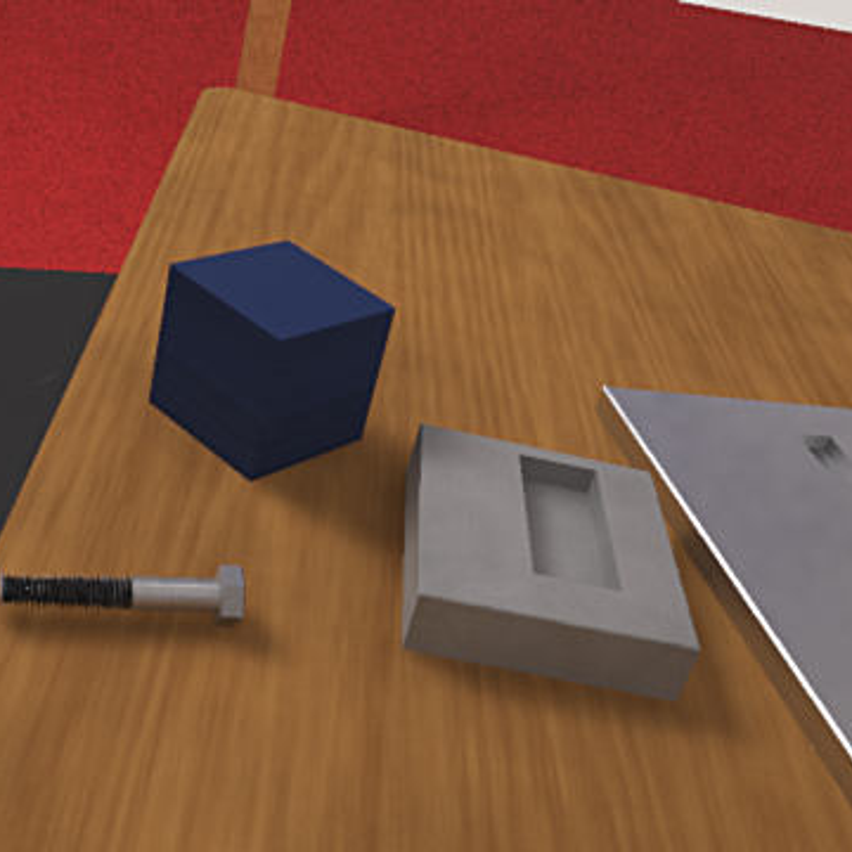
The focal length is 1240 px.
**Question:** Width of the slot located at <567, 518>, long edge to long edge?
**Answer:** 0.023 metres

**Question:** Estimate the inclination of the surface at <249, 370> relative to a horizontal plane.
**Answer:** 90°

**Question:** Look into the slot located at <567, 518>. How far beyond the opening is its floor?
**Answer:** 0.008 metres

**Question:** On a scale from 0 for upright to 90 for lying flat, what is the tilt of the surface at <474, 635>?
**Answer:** 0°

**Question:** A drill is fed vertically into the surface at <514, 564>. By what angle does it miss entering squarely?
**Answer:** 0°

